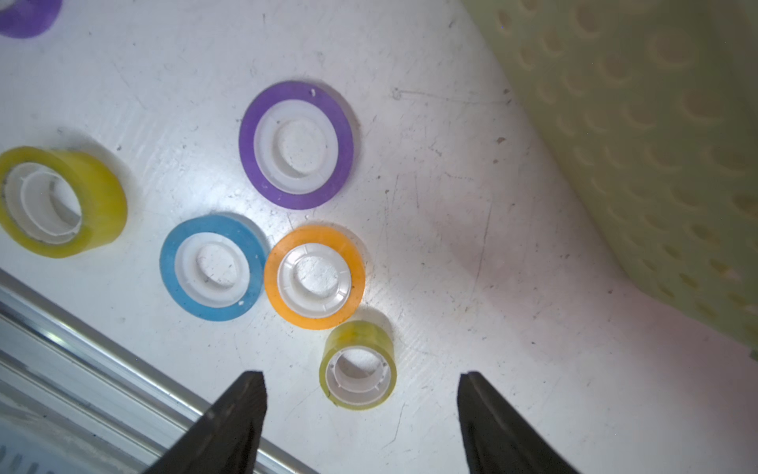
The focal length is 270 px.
1. what sideways move puts the gripper in line with the tape at (64, 200)?
left by 16.1 centimeters
2. how far forward along the approach axis is the tape at (64, 200) relative to the finger tips
about 6.9 centimeters
